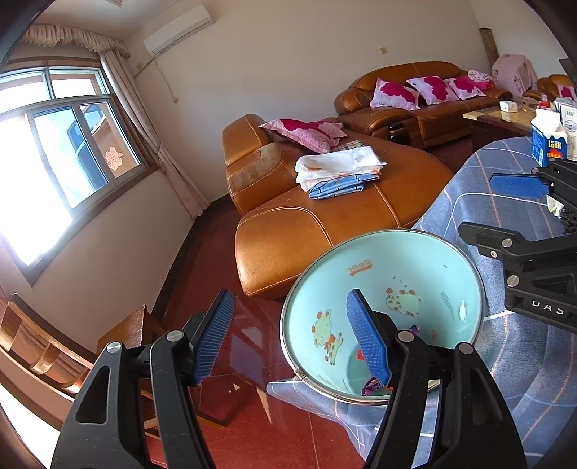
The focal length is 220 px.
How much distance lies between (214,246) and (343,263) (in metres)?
1.802

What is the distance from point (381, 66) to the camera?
76.40 inches

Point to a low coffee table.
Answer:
(497, 118)

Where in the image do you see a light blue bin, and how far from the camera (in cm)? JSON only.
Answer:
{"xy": [397, 266], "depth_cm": 30.1}

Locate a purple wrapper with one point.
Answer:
[371,387]

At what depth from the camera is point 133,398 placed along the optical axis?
0.161 ft

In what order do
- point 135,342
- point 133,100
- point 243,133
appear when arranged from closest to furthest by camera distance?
point 135,342 → point 243,133 → point 133,100

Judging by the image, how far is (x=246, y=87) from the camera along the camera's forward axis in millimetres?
2018

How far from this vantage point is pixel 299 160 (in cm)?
96.4

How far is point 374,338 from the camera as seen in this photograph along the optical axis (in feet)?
0.258

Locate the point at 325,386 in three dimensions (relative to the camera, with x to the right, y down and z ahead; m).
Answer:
(0.031, 0.126, 0.157)

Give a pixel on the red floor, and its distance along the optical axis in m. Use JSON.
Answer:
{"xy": [252, 414], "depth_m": 0.670}

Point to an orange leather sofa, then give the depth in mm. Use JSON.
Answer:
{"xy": [324, 223], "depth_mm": 794}

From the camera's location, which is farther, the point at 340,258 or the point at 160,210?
the point at 160,210

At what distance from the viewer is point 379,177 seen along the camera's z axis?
802mm

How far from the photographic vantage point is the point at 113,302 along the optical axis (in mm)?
1002

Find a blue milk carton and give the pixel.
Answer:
(547, 138)

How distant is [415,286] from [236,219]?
6.755ft

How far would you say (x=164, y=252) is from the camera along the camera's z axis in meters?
1.721

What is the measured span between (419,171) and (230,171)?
94.8cm

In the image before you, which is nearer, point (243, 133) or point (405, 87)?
point (243, 133)

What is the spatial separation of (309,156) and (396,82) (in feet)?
5.843

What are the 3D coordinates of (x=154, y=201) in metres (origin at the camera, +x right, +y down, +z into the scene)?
(-1.265, -0.338, 1.800)
